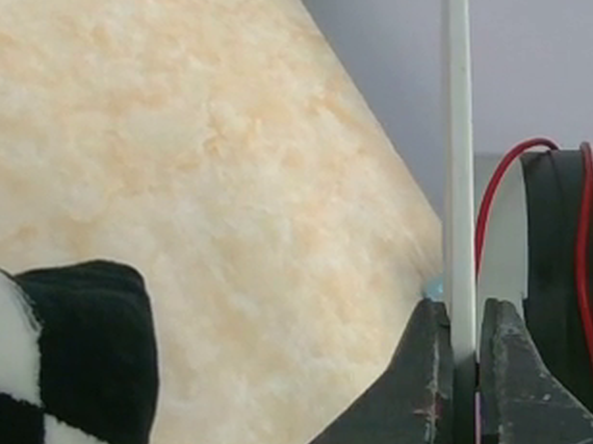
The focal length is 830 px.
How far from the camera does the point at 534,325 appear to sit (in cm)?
16.8

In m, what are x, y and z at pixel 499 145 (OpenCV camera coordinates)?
(0.207, -0.078, 0.826)

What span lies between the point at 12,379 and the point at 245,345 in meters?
0.307

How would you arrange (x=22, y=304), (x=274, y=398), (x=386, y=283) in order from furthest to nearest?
(x=386, y=283) → (x=274, y=398) → (x=22, y=304)

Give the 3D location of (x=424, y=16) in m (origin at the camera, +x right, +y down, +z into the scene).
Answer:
(0.132, -0.211, 0.843)

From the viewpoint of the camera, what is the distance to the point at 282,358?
0.559 m

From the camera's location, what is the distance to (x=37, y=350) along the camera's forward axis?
0.258 metres

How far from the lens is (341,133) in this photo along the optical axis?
0.758 m

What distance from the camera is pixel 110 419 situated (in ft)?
0.908

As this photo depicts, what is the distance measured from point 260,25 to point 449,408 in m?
0.695

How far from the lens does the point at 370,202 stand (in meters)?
0.731

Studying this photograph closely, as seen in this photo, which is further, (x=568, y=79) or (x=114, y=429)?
(x=568, y=79)

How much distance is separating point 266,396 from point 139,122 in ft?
0.667

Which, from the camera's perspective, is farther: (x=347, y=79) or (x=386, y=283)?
(x=347, y=79)

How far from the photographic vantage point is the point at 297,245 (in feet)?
2.071

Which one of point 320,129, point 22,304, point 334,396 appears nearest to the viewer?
point 22,304

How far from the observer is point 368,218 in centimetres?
71.6

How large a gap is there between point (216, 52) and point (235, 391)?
29.5cm

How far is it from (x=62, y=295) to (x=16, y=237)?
182 millimetres

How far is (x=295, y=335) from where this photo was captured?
57.8cm

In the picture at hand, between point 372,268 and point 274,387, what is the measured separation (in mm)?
172

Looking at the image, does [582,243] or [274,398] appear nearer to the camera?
[582,243]

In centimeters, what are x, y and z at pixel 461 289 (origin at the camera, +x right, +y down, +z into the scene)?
(2.4, 1.0, 11.9)
